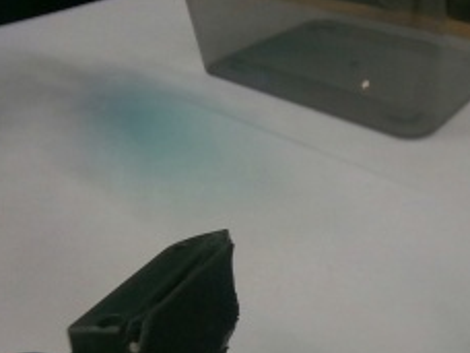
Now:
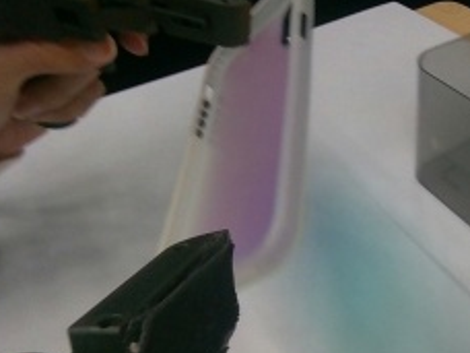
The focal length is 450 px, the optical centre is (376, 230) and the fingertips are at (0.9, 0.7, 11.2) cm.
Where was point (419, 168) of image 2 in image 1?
[208, 66]
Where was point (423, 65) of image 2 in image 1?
out of view
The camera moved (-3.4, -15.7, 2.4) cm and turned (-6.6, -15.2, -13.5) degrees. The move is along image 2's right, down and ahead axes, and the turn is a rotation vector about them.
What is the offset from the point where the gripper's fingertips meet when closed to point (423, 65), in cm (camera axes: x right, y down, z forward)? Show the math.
Match in image 1: out of view, so can't triangulate
Depth by eye ≈ 30.2 cm
Right of the camera = (x − centre x) × depth ÷ focal length = (423 − 376) × 30.2 ÷ 450 = 3.2 cm
Down from the camera = (y − centre y) × depth ÷ focal length = (65 − 230) × 30.2 ÷ 450 = -11.1 cm
From the fingertips = (right, down, depth) − fingertips = (3.2, -11.1, 30.2) − (0.9, 0.7, 11.2) = (2.3, -11.8, 19.0) cm
Between the fingers? no
